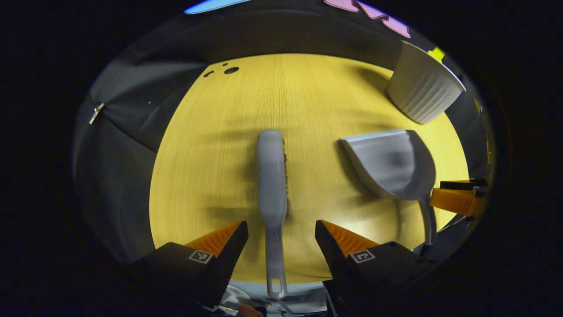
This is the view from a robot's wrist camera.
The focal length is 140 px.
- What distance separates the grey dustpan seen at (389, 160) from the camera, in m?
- Close to 0.188 meters.
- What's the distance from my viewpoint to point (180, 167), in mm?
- That's 196 millimeters.
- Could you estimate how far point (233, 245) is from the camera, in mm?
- Roughly 92 millimeters from the viewpoint.
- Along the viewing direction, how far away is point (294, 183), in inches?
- I'd estimate 7.3 inches.
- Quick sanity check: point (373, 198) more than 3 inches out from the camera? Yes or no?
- yes
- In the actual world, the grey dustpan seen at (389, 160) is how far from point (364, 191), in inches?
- Roughly 3.3 inches.
